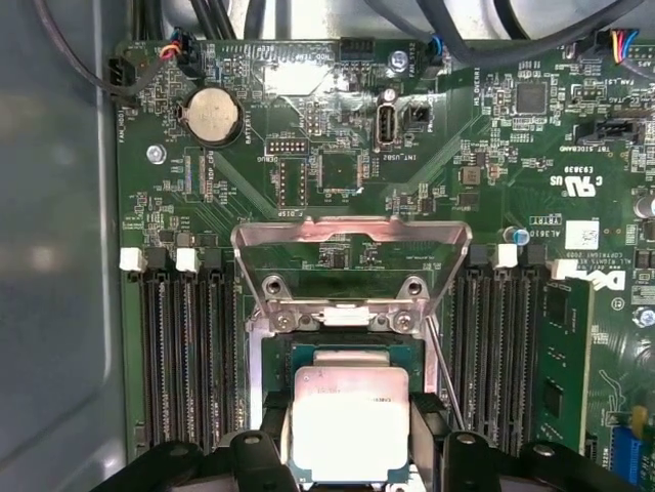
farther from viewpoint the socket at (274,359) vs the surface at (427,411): the socket at (274,359)
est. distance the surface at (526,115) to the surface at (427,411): 11.8 centimeters
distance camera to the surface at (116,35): 16.0 centimeters
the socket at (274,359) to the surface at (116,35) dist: 14.4 centimeters
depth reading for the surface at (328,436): 14.5 centimeters
